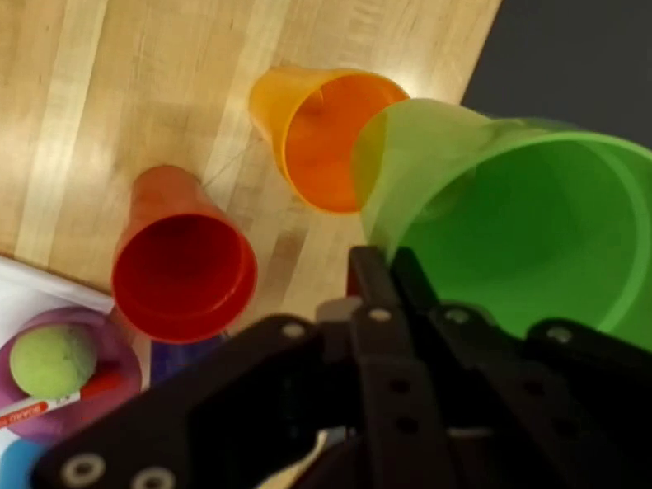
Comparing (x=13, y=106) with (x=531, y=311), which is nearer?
(x=531, y=311)

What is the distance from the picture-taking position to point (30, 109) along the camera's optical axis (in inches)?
17.19

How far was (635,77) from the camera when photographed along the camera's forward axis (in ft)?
5.587

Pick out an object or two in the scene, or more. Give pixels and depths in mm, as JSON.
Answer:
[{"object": "green cup", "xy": [534, 235], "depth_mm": 238}]

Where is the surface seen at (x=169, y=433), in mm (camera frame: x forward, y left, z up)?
(92, 24, -29)

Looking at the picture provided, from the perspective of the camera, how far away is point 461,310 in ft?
0.436

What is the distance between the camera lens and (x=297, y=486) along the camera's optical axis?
3.50 inches

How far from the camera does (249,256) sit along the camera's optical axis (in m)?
0.385

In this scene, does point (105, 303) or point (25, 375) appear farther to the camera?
point (105, 303)

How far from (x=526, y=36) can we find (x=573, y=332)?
1585mm

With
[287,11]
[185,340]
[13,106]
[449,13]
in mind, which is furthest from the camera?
[449,13]

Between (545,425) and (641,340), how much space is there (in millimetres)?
120

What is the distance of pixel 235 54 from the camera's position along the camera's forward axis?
0.468 m

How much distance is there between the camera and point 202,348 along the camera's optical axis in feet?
1.502

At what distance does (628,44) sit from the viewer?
1.656 metres

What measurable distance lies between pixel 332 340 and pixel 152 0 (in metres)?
0.388

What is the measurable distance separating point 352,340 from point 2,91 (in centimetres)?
41.1

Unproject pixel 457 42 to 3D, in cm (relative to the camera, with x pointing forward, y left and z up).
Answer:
(53.6, -11.4, 17.8)
